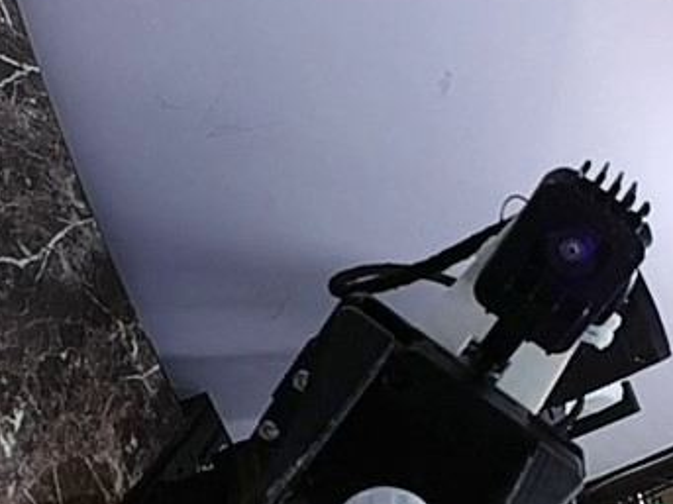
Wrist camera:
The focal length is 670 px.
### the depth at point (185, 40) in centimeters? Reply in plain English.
Estimated at 71.5 centimetres.

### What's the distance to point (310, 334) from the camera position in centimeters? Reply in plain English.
Point (310, 334) sits about 74.9 centimetres away.

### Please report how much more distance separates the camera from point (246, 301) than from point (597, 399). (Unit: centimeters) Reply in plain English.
Roughly 25.6 centimetres.

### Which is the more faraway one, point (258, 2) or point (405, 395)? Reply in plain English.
It's point (258, 2).

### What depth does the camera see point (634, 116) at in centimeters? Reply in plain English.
67.4 centimetres from the camera.

